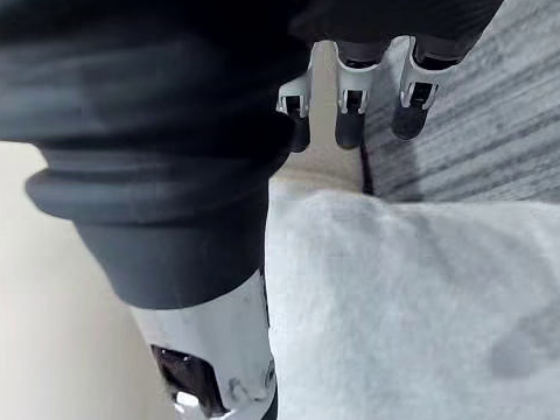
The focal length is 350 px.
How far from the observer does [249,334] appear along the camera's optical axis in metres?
0.070

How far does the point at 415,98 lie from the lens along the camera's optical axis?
0.516 feet

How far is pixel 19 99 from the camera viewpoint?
0.047 metres

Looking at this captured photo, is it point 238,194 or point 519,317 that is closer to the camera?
point 238,194

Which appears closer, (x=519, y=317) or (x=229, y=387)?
(x=229, y=387)

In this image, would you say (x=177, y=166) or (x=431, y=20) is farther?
(x=431, y=20)

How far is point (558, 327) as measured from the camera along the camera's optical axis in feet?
0.382

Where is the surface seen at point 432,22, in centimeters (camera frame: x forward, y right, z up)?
(7.2, 3.2, 3.9)

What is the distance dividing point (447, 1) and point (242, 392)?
0.293 feet

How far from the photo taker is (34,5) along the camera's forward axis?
0.038 meters

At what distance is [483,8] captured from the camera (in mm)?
72

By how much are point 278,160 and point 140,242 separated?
1.03 inches

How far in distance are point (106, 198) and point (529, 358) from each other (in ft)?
0.428

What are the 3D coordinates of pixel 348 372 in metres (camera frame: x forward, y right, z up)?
(0.135, 0.027, -0.064)

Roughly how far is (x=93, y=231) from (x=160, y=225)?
11mm

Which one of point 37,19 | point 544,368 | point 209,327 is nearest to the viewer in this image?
point 37,19

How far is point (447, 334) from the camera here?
127 millimetres

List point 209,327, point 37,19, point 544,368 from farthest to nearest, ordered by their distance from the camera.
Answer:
point 544,368
point 209,327
point 37,19

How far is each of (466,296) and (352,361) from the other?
0.052 metres

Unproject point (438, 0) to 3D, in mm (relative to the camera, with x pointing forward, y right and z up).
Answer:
(66, 30, 40)

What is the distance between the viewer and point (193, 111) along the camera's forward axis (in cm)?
4.7

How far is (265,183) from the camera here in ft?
0.211
